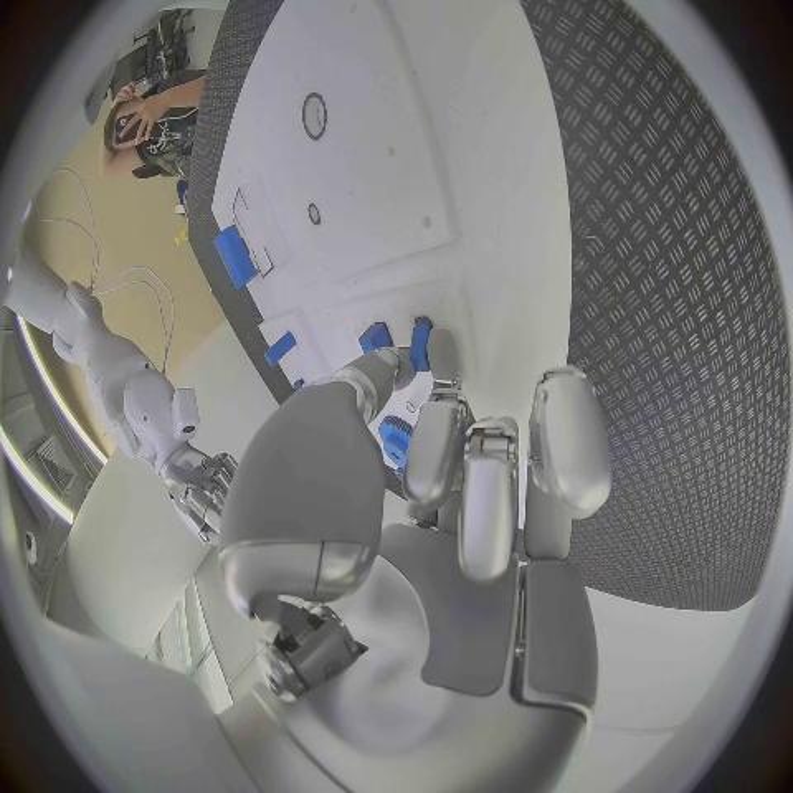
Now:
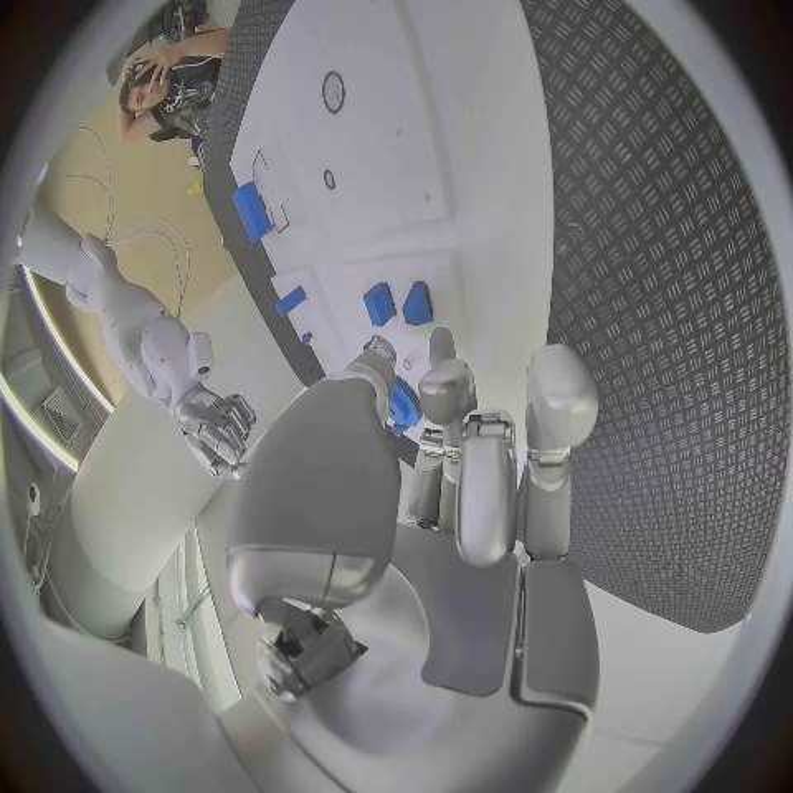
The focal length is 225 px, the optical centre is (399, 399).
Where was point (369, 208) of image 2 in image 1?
[360, 241]
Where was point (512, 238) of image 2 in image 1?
[527, 259]
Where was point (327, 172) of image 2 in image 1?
[312, 206]
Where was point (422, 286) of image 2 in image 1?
[424, 322]
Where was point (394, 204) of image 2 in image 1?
[388, 233]
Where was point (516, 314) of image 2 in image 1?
[533, 343]
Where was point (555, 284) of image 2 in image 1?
[573, 304]
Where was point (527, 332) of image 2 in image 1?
[546, 361]
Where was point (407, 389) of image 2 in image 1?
[410, 429]
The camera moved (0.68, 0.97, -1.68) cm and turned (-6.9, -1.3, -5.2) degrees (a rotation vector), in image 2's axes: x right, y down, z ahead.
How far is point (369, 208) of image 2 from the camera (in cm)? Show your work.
Match in image 1: (360, 241)
Lens distortion: too large to triangulate
Depth ≈ 12.7 cm
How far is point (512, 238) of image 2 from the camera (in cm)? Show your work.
Match in image 1: (527, 259)
Lens distortion: too large to triangulate
Depth ≈ 9.1 cm
